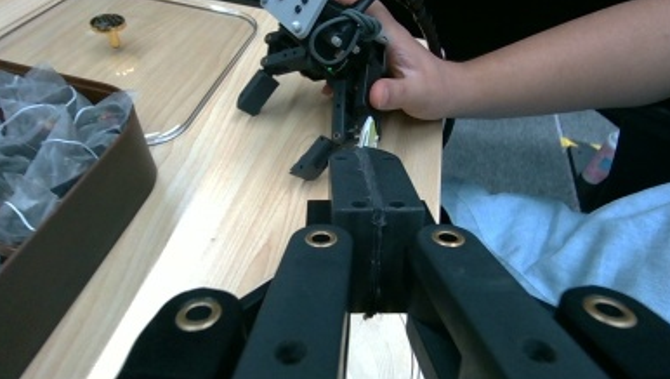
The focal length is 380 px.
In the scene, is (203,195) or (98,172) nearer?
(98,172)

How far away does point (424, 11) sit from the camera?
0.994 ft

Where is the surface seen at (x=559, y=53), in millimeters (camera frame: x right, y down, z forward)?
(196, -119, 326)

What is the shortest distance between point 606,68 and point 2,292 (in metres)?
0.452

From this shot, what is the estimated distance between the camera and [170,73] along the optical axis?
0.385 metres

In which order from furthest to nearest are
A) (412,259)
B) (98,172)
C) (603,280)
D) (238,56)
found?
(238,56), (603,280), (98,172), (412,259)

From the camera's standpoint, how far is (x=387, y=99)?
0.277 meters

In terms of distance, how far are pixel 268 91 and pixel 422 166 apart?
156 millimetres

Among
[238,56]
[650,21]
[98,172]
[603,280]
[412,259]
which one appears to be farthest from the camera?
[238,56]

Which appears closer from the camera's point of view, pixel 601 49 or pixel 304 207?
pixel 304 207

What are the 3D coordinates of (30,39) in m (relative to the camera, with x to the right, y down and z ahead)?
(-0.328, -0.162, 0.402)

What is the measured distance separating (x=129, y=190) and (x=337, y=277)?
241 mm

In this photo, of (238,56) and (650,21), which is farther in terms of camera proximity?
(238,56)

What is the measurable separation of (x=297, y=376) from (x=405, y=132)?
33.0 centimetres

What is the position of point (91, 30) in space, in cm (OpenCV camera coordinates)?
(-27.6, -18.0, 42.3)

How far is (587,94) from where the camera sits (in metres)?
0.341

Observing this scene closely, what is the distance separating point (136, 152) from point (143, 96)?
5.02 inches

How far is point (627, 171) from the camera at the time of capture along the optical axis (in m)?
0.431

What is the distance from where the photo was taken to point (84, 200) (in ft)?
0.719

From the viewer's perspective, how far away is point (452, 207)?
0.400 meters

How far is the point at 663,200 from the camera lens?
0.961 feet

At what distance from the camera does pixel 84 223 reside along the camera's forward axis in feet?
0.733

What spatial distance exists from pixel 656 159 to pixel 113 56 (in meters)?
0.587
